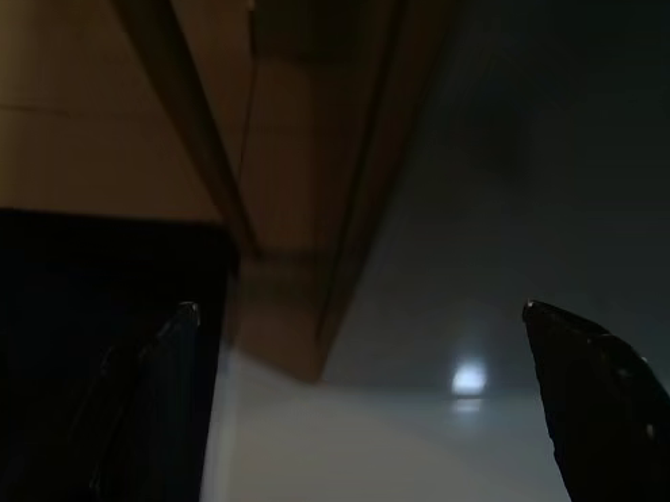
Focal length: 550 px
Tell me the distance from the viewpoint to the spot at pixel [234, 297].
81.7 centimetres
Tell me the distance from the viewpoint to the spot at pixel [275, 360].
77.5 centimetres
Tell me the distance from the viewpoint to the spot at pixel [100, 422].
6.9 centimetres
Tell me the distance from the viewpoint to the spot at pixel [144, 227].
83.0 centimetres
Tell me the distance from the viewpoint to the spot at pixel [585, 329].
9.0 centimetres
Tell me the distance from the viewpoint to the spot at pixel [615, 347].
8.4 centimetres
